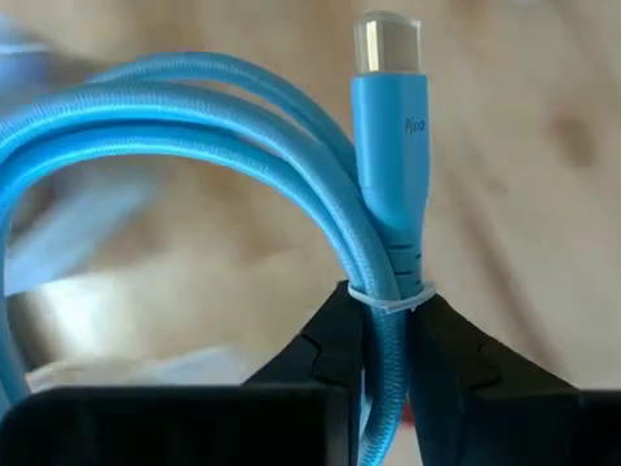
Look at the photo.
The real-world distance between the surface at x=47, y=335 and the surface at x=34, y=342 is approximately two centimetres.
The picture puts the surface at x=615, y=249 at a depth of twenty-two centimetres.
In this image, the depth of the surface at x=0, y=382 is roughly eleven centimetres.
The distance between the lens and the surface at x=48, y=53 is thirty-one centimetres.
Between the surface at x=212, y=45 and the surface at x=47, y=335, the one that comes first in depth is the surface at x=212, y=45.
